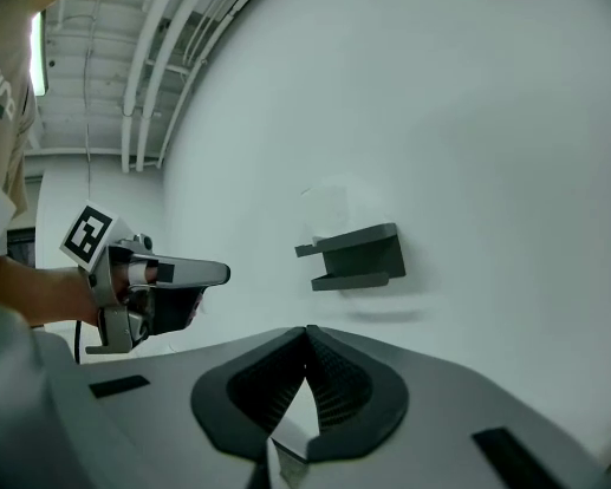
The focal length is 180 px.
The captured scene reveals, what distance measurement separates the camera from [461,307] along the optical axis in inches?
9.22

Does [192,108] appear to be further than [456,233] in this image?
Yes

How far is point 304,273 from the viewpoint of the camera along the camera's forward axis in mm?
446

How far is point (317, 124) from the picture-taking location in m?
0.369

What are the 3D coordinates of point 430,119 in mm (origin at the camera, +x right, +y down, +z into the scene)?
(213, -209, 225)

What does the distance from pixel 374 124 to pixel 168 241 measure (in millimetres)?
2116

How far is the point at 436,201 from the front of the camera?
0.246 m

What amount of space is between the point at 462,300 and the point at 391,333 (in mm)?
148

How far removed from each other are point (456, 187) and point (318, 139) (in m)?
0.299

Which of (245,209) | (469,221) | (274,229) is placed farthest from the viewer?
(245,209)

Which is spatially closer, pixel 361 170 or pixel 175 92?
pixel 361 170

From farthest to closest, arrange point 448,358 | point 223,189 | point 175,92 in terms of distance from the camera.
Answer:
1. point 175,92
2. point 223,189
3. point 448,358

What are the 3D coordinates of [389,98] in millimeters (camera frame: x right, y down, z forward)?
(160, -276, 260)

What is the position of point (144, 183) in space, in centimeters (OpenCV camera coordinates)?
(-198.4, -72.7, 169.3)

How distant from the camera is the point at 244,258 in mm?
622

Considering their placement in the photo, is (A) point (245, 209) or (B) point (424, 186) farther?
(A) point (245, 209)

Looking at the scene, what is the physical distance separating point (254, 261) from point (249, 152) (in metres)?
0.367

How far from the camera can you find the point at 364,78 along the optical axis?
0.278 metres

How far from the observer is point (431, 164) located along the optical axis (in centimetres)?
24.1

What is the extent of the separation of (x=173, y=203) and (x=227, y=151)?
1.131 m

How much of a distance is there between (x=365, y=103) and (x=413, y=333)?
0.462m

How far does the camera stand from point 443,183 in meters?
0.235

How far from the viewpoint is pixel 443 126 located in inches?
8.47
